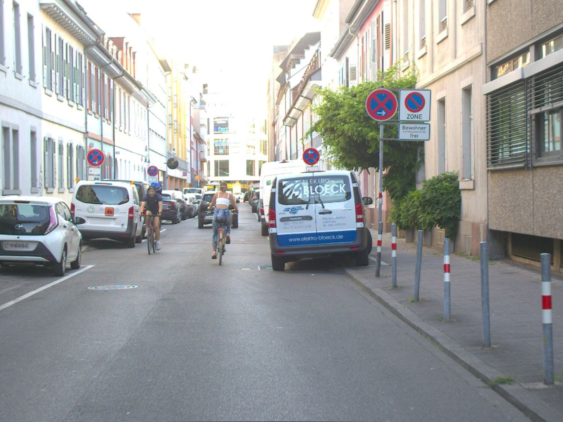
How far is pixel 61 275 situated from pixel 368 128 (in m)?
11.7

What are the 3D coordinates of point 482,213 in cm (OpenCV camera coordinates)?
(407, 5, 2450)

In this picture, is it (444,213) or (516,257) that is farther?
(444,213)

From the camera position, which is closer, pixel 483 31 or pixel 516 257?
pixel 516 257

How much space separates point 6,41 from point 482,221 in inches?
646

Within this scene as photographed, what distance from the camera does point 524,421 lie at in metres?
7.88

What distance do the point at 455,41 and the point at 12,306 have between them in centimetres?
1509

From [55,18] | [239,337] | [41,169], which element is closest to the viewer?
[239,337]

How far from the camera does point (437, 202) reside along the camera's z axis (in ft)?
85.3

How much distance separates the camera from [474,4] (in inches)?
999

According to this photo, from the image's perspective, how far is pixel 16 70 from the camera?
114 ft

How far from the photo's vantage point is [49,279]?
2076 cm

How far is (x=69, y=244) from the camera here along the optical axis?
2185cm

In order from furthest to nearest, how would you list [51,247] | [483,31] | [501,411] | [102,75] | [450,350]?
[102,75], [483,31], [51,247], [450,350], [501,411]

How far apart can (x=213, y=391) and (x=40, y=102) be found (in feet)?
102

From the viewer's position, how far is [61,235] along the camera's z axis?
21.8 meters

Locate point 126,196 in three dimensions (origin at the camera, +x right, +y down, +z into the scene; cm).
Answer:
(-438, -43, 3415)

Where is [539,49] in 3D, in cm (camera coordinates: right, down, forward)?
(411, -256, 1927)

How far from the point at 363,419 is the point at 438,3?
923 inches

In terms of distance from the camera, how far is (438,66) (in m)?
30.4

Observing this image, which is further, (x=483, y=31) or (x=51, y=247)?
(x=483, y=31)

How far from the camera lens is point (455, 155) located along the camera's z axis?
28.6m

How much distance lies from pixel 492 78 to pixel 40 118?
19.6 meters
